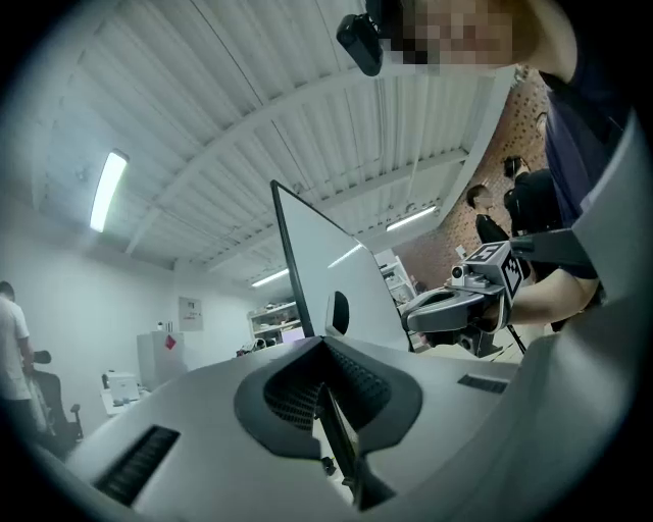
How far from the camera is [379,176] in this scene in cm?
225.6

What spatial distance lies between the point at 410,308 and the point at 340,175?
2.269 metres

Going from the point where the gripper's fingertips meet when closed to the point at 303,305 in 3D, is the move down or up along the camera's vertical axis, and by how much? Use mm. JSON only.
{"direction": "down", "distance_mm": 50}

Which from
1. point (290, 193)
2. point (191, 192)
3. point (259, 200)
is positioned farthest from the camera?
point (259, 200)

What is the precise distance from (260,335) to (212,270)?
199.2 centimetres

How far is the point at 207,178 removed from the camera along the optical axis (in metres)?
1.426

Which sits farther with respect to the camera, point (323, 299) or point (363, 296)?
point (363, 296)

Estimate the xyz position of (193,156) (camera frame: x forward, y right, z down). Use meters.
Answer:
(1.134, -1.347, -1.047)

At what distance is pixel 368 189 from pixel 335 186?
541 mm

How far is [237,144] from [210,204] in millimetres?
936

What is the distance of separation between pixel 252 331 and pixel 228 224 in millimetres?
2638

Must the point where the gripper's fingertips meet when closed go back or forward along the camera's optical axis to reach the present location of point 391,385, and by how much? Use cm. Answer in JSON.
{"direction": "back", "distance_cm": 5.6}

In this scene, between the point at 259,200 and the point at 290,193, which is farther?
the point at 259,200

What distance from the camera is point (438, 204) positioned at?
3452mm

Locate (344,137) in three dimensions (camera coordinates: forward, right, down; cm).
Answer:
(153.0, 24.6, -141.3)

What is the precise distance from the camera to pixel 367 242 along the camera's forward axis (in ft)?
13.347

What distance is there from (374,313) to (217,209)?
230.6 centimetres

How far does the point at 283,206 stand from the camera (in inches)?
17.89

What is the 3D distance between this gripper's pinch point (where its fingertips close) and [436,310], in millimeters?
111

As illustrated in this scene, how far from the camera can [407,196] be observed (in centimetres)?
260.7

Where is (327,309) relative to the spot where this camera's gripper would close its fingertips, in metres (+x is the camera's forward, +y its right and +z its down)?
(0.270, 0.001, 0.080)

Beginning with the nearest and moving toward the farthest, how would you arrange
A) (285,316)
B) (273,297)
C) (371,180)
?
1. (371,180)
2. (285,316)
3. (273,297)

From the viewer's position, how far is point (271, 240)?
8.930 feet

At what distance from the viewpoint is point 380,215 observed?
335.6cm

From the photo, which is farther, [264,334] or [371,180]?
[264,334]

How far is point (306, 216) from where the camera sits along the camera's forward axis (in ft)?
1.850

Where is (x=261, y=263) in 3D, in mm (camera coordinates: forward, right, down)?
(3604, -1504, 155)
